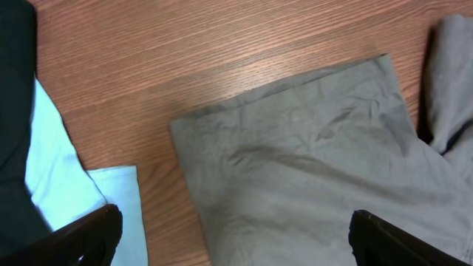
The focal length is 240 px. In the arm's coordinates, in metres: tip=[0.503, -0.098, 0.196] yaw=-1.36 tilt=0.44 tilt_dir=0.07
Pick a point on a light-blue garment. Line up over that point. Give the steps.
Light-blue garment: pixel (71, 191)
Where the gripper would land: (225, 158)
Gap right in the image ≈ -0.180 m
Gap up in the image ≈ -0.040 m
Image right, in the arm's axes = (cos(yaw), sin(yaw)) = (cos(-1.36), sin(-1.36)) = (0.209, -0.978)
Image up, in the arm's axes = (-sin(yaw), cos(yaw)) = (0.978, 0.209)
Move = gap right * image right + gap up * image up = -0.180 * (0.209, -0.978) + (-0.040) * (0.978, 0.209) = (-0.077, 0.168) m
Goal = tip + move = (0.503, -0.098) + (-0.077, 0.168) = (0.426, 0.070) m
Length of the move = sqrt((-0.077)^2 + 0.168^2) = 0.185 m
Lined up to begin with (within 0.02 m)? 0.185 >= 0.02, so no
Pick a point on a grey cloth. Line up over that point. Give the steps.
Grey cloth: pixel (303, 152)
Where the gripper would land: (225, 158)
Gap right in the image ≈ 0.097 m
Gap up in the image ≈ 0.008 m
Image right, in the arm's axes = (cos(yaw), sin(yaw)) = (cos(-1.36), sin(-1.36)) = (0.209, -0.978)
Image up, in the arm's axes = (-sin(yaw), cos(yaw)) = (0.978, 0.209)
Move = gap right * image right + gap up * image up = 0.097 * (0.209, -0.978) + 0.008 * (0.978, 0.209) = (0.028, -0.093) m
Goal = tip + move = (0.503, -0.098) + (0.028, -0.093) = (0.531, -0.191) m
Length of the move = sqrt(0.028^2 + (-0.093)^2) = 0.097 m
Lined up to begin with (within 0.02 m)? 0.097 >= 0.02, so no
